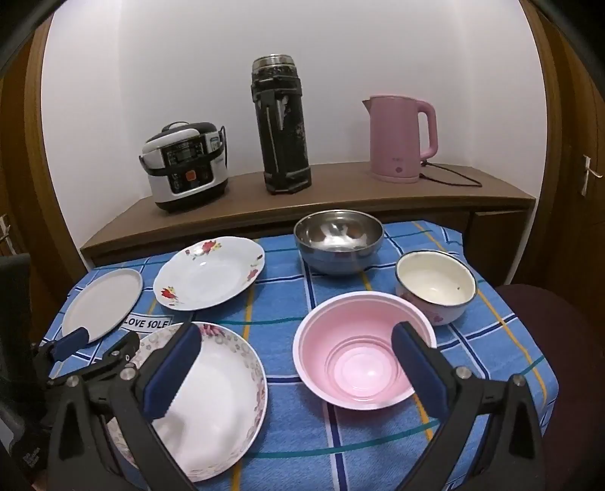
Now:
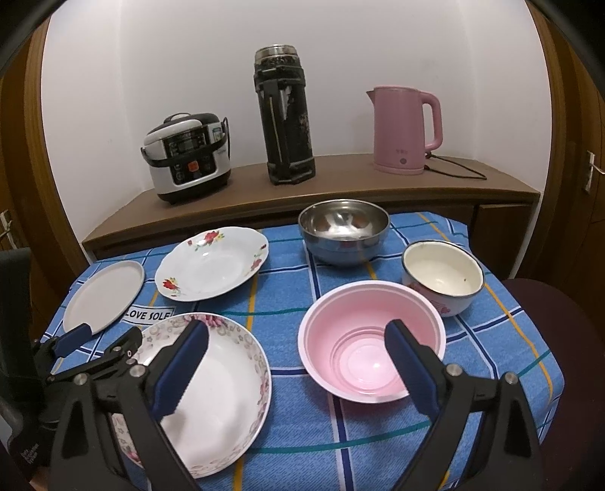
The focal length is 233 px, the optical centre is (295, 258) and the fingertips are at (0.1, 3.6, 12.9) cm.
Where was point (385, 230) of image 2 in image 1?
[380, 240]
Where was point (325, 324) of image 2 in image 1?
[319, 333]
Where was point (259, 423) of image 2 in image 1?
[256, 428]
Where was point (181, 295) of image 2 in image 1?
[179, 304]
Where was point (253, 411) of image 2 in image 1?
[250, 417]
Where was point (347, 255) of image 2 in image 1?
[342, 266]
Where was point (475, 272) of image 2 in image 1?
[468, 281]
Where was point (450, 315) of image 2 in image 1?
[443, 323]
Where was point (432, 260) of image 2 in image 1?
[425, 269]
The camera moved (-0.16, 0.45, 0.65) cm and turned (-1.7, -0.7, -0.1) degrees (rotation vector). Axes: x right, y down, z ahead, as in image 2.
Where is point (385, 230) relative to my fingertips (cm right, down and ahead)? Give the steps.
Match in image 1: (380, 240)
Lens distortion: small
With the camera's turn undone = (380, 240) rotated by (1.7, 0.7, 0.1) degrees = (384, 233)
Disparity in y = 233 − 230 = 3 px, too small to triangulate
Estimated depth ≈ 27.3 cm
Right of the camera ≈ 11.3 cm
Down from the camera ≈ -3.5 cm
From the fingertips = (right, down, depth) − fingertips = (11.3, -3.5, 27.3) − (0.1, 3.6, 12.9) = (11.2, -7.1, 14.4) cm
Between the fingers? no
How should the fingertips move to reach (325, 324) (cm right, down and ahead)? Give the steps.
Match in image 1: (319, 333)
Lens distortion: small
With the camera's turn undone = (319, 333) rotated by (1.7, 0.7, 0.1) degrees = (322, 326)
Disparity in x = 322 − 325 = -3 px, too small to triangulate
Estimated depth ≈ 20.1 cm
Right of the camera ≈ 2.7 cm
Down from the camera ≈ 5.9 cm
From the fingertips = (right, down, depth) − fingertips = (2.7, 5.9, 20.1) − (0.1, 3.6, 12.9) = (2.6, 2.3, 7.2) cm
Between the fingers? no
